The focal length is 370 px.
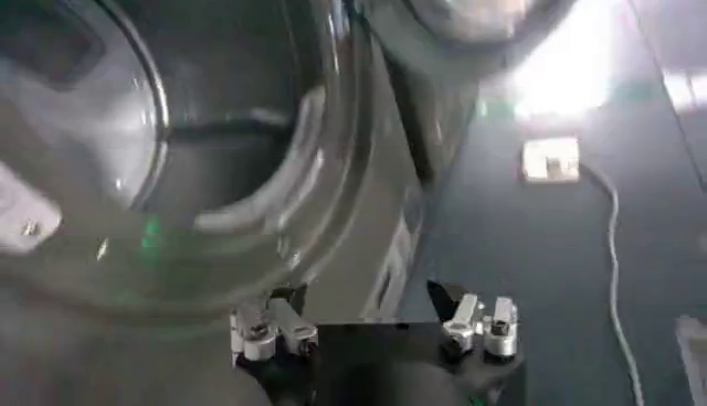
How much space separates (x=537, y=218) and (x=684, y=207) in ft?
0.633

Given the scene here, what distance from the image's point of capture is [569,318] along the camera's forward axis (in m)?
0.477

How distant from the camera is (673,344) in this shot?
0.423 metres

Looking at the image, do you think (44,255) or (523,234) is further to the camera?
(523,234)

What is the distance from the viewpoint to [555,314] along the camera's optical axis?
0.485m

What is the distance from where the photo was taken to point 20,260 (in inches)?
8.96

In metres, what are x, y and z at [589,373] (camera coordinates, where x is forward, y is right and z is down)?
(0.429, 0.278, 0.197)

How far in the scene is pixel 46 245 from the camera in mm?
242

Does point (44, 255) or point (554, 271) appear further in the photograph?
point (554, 271)

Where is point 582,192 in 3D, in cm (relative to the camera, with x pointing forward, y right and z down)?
(58.7, 37.0, -2.5)

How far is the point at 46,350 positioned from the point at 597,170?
726 mm

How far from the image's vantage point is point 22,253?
22.8 centimetres

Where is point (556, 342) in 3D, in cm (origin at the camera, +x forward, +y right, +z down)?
(46.4, 25.8, 17.3)

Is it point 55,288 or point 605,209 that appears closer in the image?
point 55,288

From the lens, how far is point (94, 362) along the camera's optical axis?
267 millimetres

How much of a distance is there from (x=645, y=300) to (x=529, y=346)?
158mm

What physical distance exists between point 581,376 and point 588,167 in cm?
34.7

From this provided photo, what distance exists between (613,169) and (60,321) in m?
0.730

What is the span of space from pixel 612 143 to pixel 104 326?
750 millimetres

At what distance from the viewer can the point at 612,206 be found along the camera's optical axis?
1.823ft

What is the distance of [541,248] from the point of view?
550 millimetres
